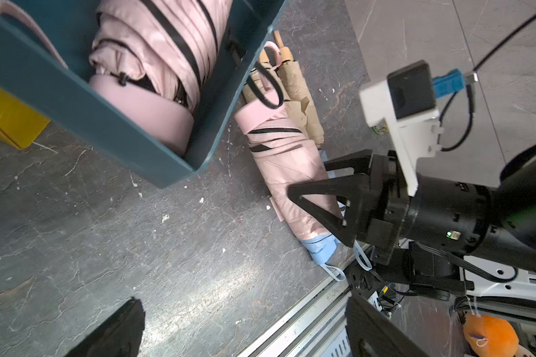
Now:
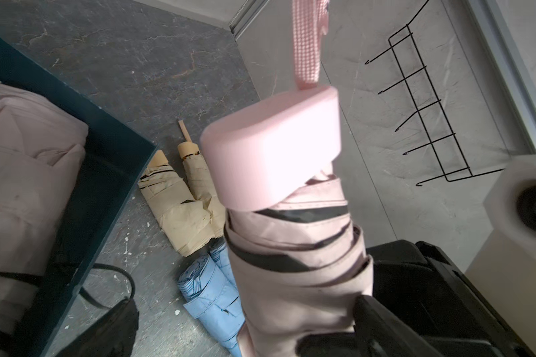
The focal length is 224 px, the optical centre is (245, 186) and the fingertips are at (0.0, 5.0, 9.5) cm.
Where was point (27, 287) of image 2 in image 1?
[214, 49]
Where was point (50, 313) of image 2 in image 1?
[227, 84]
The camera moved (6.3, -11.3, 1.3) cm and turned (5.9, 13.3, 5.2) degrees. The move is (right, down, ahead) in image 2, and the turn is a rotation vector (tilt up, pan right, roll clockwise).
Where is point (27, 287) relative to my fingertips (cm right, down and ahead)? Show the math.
In image 1: (214, 49)
Lens distortion: small
Without the rotation = (214, 49) rotated by (-5.9, -13.3, -5.2) degrees = (150, 77)
Shift in y = 77 - 287 = -210 px
Pixels from centre = 77 - 186 = -109 px
Depth = (focal length * move down - pixels from centre * move ahead) / shift = (224 * (-11.3) - (-109) * 1.3) / (-210) = (-2531.2 - (-141.7)) / (-210) = -2389.5 / (-210) = 11.4 cm
Right of the camera ≈ -11.1 cm
Down from the camera ≈ 4.9 cm
Offset = (right, down, depth) - fingertips = (-11.1, 4.9, 11.4) - (0.0, 5.0, 9.5) = (-11.1, -0.1, 1.9) cm
Would the fingertips close on that exact spot? no
